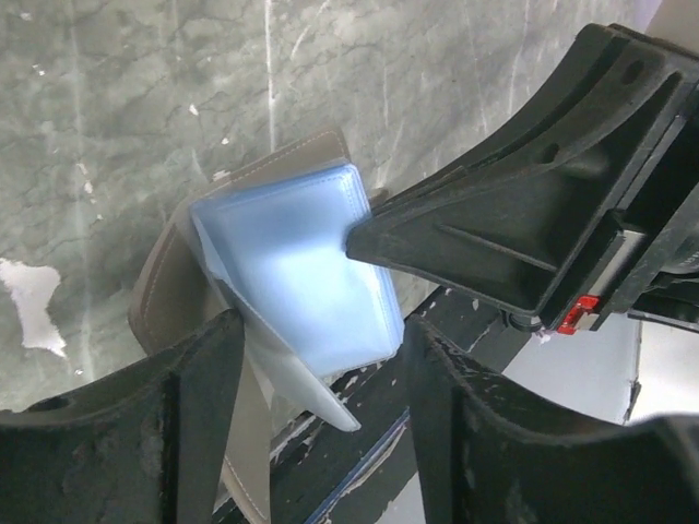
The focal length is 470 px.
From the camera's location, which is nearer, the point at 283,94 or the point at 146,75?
the point at 146,75

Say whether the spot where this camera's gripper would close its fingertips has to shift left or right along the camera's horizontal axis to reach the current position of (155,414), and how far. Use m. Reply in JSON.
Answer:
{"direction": "left", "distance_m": 0.022}

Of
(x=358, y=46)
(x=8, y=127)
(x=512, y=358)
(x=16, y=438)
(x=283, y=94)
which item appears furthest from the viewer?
(x=512, y=358)

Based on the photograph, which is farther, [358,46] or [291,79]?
[358,46]

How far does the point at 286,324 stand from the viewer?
0.667 feet

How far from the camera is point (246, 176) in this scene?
0.656ft

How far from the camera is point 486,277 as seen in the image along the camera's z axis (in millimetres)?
195

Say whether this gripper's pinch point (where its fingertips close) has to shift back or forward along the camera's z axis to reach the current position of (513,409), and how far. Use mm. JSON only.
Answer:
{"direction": "back", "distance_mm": 73}

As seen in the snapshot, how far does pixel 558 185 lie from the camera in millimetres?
170

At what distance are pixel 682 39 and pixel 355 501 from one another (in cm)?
28.6

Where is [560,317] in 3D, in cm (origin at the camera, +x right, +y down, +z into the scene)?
(8.0, 2.1, 17.9)

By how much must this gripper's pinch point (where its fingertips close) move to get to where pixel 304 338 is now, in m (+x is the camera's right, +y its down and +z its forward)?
(-0.011, 0.016, 0.059)

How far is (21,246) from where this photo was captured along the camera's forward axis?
0.151m

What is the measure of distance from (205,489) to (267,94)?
16.5 cm

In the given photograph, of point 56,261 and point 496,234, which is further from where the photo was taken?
point 496,234

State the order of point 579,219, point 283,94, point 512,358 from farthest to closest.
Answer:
point 512,358 → point 283,94 → point 579,219

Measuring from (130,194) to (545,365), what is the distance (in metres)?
0.456

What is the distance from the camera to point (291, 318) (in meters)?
0.202

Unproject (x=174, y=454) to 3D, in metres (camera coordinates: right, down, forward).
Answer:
(-0.027, 0.030, 0.072)

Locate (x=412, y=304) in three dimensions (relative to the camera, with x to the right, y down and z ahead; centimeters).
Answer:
(4.1, 2.8, 31.1)

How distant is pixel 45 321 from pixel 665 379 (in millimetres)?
1001

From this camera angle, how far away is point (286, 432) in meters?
0.251

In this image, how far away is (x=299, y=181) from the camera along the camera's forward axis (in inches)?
6.98

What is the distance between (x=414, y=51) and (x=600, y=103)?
5.56 inches

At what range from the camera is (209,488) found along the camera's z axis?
0.293 ft

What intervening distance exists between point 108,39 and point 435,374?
152mm

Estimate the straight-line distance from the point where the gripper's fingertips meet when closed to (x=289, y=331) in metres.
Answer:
0.060
